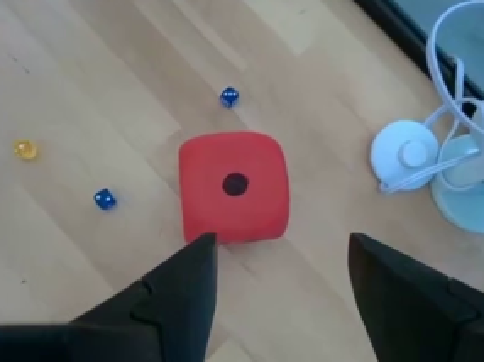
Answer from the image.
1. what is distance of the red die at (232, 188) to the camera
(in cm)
About 26.0 centimeters.
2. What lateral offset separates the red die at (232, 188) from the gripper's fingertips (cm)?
Left: 2.6 centimeters.
